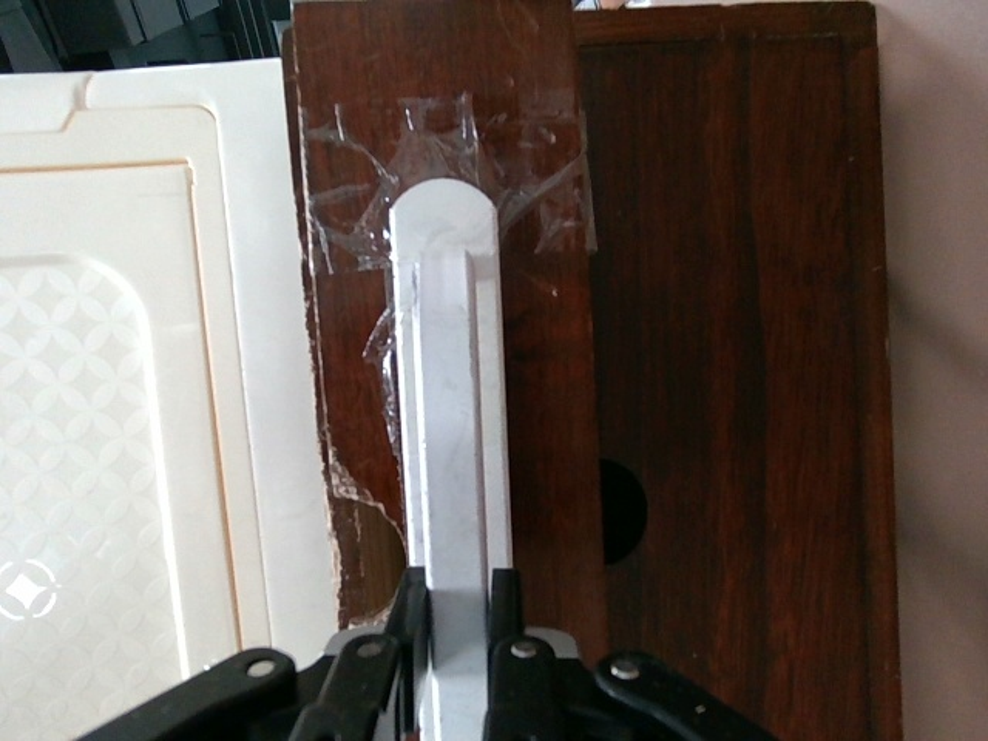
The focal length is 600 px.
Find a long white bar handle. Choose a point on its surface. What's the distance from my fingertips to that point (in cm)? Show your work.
Where the fingertips would meet: at (454, 571), depth ≈ 16.3 cm
Long white bar handle: at (451, 402), depth ≈ 13.8 cm
Ahead = object depth - fingertip depth = 13.8 - 16.3 = -2.5 cm
Right of the fingertips ≈ 0.1 cm
Down from the fingertips ≈ -4.7 cm
Total distance = √(ahead² + right² + down²) = √((-2.5)² + 0.1² + (-4.7)²) = 5.3 cm
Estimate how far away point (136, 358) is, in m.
0.221
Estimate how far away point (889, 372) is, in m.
0.219
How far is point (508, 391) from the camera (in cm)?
17.2
